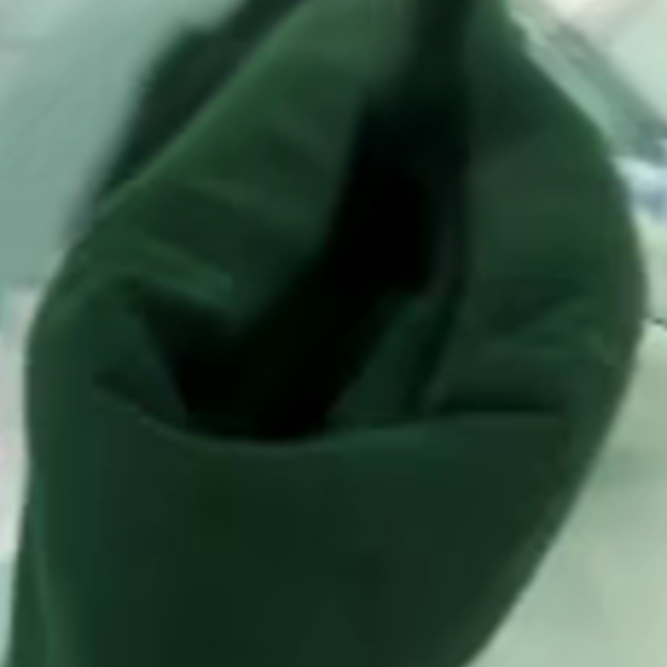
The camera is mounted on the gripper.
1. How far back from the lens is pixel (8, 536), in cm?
Maybe 45.7 centimetres.
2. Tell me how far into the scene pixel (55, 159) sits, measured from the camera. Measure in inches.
I'd estimate 17.6 inches.
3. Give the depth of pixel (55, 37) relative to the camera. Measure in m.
Around 0.445 metres.
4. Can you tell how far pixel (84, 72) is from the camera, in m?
Looks like 0.444 metres.
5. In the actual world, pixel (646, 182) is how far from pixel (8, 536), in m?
It's about 0.238 metres.
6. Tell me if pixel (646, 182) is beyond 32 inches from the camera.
nope
